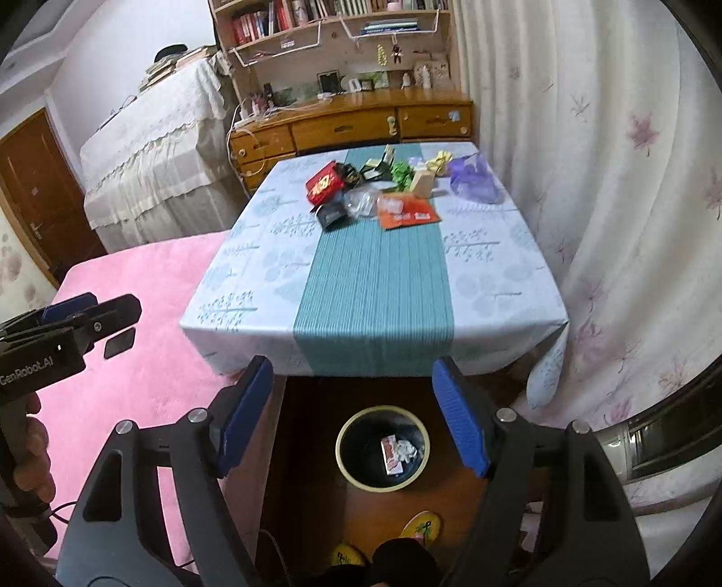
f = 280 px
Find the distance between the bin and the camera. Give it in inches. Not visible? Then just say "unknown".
About 32.0 inches from the camera.
